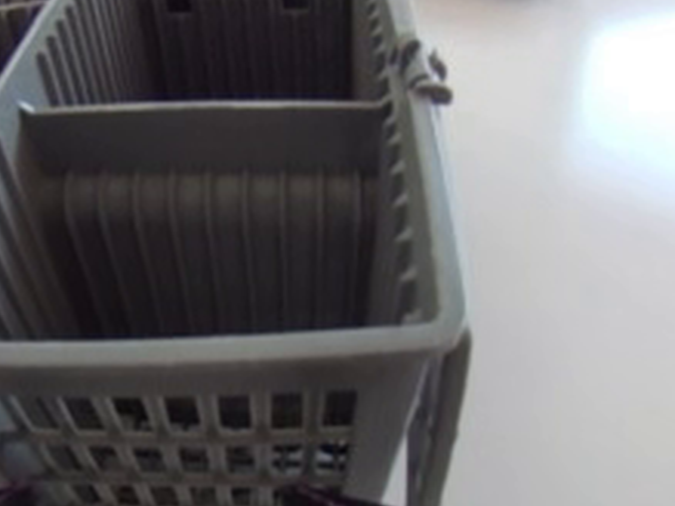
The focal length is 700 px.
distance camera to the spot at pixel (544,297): 241 millimeters
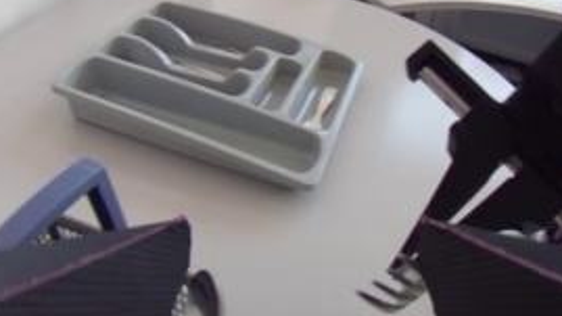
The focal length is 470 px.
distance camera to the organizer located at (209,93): 583 millimeters
